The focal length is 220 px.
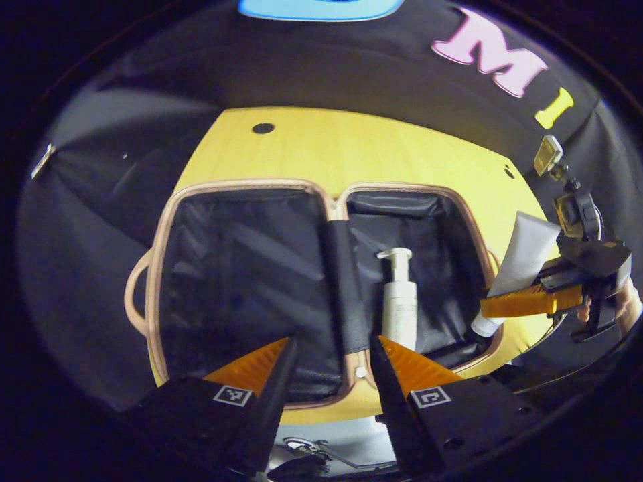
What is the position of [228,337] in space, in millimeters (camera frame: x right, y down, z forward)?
(-120, 136, 231)

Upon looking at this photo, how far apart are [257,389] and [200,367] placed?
0.207m

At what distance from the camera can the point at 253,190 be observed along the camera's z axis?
0.308 meters

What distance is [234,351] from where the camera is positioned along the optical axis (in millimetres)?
222

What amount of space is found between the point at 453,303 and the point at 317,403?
0.860 ft

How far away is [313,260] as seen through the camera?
28.7 cm

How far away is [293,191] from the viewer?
31.8cm

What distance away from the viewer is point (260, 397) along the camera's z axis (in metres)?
0.067

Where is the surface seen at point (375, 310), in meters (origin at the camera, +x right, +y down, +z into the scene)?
(0.074, 0.110, 0.282)

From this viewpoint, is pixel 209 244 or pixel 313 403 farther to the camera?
pixel 209 244

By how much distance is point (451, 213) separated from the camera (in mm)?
328

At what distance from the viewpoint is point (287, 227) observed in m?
0.303

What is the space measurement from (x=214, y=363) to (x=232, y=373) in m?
0.181

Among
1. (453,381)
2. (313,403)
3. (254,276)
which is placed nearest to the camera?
(453,381)

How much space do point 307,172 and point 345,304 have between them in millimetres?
277

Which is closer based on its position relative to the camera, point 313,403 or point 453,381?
point 453,381

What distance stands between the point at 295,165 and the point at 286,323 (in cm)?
31.1

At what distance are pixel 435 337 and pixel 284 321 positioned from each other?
0.221 meters

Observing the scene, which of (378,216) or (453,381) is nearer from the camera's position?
(453,381)

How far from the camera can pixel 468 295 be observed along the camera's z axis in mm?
283

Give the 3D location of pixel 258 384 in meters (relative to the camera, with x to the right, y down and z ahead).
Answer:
(-0.033, 0.077, 0.079)

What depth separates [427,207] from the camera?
1.112 feet

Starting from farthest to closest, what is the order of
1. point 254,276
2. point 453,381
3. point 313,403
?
point 254,276, point 313,403, point 453,381
